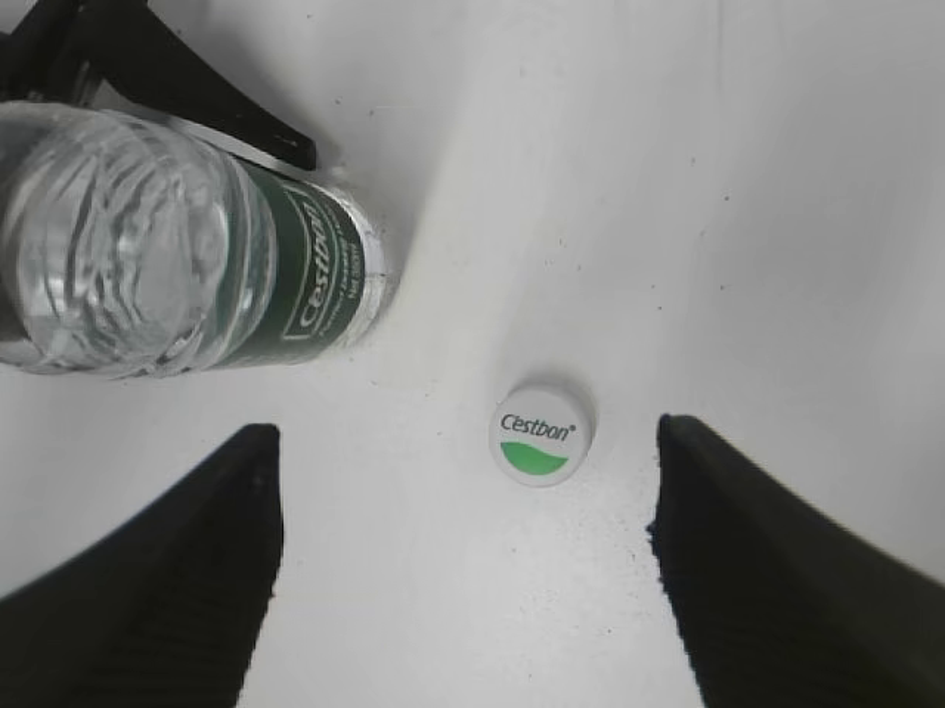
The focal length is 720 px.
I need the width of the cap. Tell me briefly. About 1.2 inches, judging by the image.
